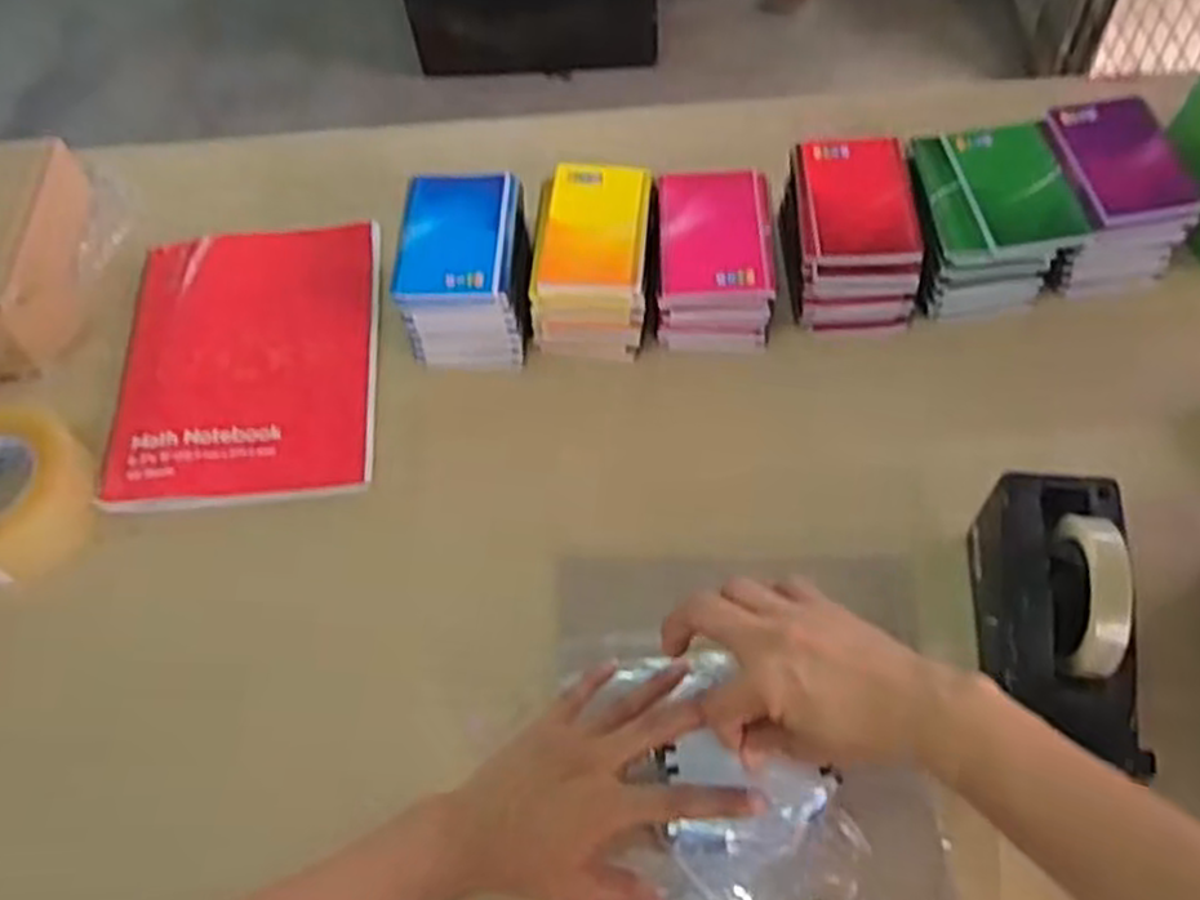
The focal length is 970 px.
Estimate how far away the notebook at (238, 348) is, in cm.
82.8
